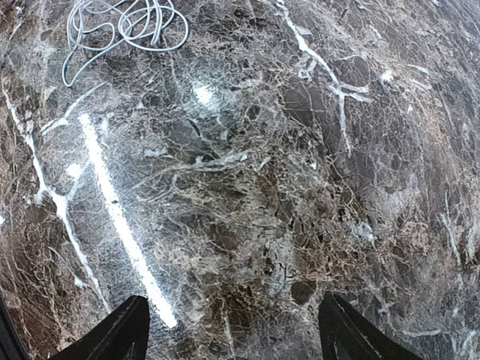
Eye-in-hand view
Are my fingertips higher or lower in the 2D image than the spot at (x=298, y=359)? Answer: higher
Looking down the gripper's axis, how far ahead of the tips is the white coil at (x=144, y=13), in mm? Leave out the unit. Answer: 168
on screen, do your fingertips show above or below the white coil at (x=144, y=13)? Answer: below
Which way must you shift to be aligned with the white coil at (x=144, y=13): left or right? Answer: left
